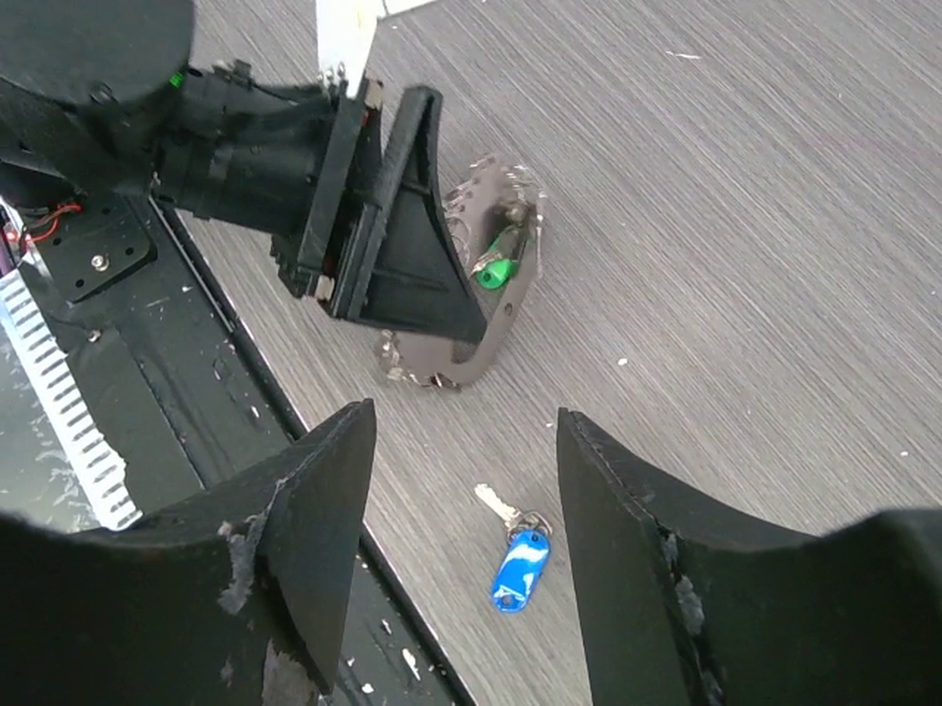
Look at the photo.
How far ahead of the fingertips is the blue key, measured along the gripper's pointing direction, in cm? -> 4.2
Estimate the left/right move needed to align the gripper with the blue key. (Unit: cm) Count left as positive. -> -3.4
